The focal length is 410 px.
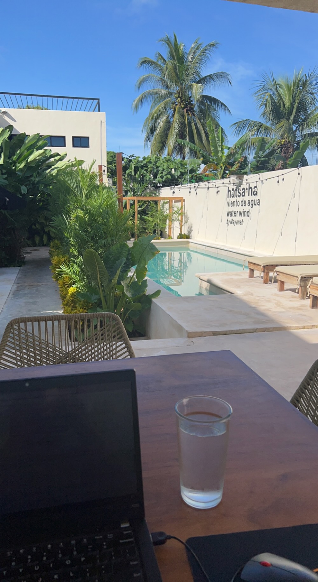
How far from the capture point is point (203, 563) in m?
0.58

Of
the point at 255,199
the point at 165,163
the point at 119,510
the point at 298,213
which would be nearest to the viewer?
the point at 119,510

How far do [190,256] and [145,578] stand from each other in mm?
11726

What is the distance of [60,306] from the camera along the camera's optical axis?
5574 millimetres

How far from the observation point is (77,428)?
600 millimetres

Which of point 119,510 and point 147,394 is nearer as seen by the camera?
point 119,510

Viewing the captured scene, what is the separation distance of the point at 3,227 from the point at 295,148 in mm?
15932

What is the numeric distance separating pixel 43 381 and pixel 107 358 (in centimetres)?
122

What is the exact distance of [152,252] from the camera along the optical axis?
4.78 meters

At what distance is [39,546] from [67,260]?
6.37 metres

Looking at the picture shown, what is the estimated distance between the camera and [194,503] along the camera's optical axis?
2.26 feet

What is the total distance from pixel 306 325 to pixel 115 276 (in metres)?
2.11

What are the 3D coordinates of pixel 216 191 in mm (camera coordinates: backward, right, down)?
(-12859, 1806, -3160)

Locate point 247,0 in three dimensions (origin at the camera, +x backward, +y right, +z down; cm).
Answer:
(-203, 44, -145)

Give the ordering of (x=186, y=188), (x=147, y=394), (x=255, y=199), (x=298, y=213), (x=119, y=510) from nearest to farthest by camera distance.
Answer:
(x=119, y=510) → (x=147, y=394) → (x=298, y=213) → (x=255, y=199) → (x=186, y=188)

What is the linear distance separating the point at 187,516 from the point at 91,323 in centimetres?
120

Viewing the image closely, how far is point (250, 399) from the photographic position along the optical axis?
108 cm

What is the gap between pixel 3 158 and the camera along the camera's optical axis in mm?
7965

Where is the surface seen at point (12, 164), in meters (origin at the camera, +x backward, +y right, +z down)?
(-8.31, -3.00, -2.59)

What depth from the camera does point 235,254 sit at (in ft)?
35.1

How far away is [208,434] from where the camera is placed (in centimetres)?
68

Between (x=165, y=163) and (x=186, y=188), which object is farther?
(x=165, y=163)

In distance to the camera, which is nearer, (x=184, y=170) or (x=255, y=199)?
(x=255, y=199)
